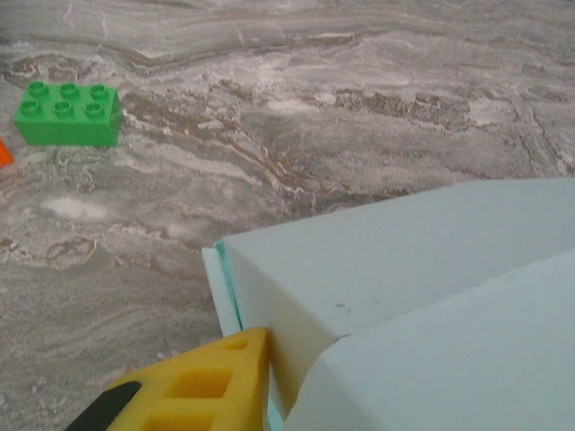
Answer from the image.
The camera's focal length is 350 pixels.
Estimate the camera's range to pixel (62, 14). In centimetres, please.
27.7

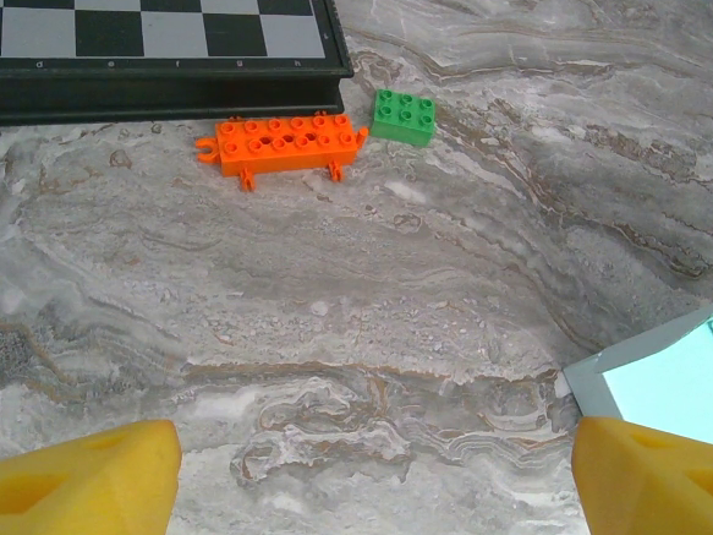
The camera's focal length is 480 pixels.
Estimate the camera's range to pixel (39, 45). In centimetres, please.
29.9

